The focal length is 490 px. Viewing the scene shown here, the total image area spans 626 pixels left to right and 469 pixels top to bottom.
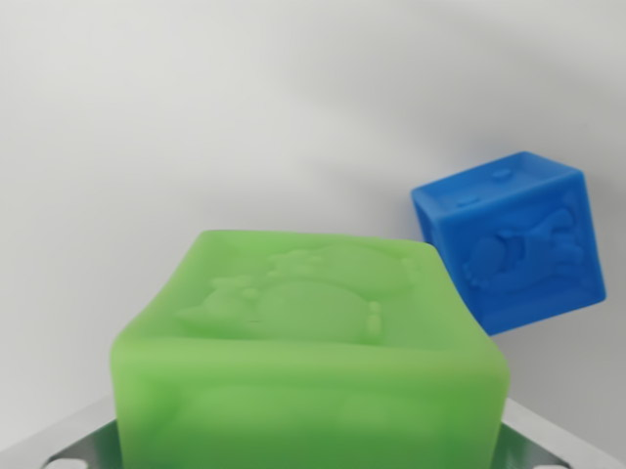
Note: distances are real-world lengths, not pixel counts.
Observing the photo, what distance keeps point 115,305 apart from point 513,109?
197 mm

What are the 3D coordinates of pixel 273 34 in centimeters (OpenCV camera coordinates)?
(-1.9, -8.1, 20.0)

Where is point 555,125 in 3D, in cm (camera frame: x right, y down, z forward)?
(10.0, -4.7, 21.2)

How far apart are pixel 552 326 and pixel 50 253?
234mm

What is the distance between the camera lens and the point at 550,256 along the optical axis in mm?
178

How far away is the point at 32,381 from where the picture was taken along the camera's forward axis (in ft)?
0.797

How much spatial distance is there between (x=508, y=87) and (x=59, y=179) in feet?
0.639

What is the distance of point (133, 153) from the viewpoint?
21.4 centimetres

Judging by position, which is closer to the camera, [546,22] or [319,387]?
[319,387]

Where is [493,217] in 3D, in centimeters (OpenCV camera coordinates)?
(6.1, -0.7, 17.6)

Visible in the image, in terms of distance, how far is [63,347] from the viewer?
9.37 inches

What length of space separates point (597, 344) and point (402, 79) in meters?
0.155

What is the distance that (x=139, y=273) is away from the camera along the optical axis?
0.228m

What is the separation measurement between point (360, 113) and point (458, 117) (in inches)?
1.63

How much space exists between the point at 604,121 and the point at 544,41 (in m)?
0.044

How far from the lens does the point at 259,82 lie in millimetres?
206

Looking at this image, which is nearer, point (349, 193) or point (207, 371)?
point (207, 371)

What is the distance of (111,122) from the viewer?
0.210 meters

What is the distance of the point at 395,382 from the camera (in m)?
0.071

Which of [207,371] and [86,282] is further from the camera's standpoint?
[86,282]

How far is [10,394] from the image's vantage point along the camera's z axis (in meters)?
0.245
